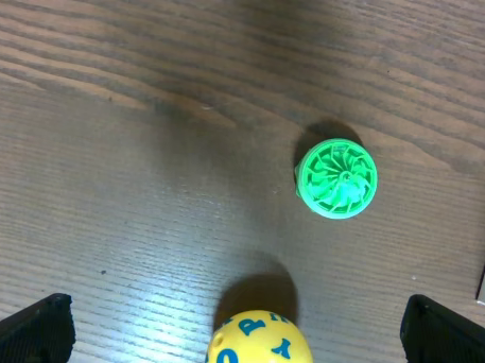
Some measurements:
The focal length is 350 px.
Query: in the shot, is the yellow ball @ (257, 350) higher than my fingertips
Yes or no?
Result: no
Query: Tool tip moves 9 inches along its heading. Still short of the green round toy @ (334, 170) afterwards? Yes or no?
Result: no
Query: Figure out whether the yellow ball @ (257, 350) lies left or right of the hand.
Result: right
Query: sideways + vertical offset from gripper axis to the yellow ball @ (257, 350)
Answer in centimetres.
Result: right 1.4 centimetres and down 8.9 centimetres
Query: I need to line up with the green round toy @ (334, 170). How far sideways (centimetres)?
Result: right 6.5 centimetres
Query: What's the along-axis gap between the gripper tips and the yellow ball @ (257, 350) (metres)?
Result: 0.060 metres
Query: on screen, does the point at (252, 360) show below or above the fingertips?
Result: below
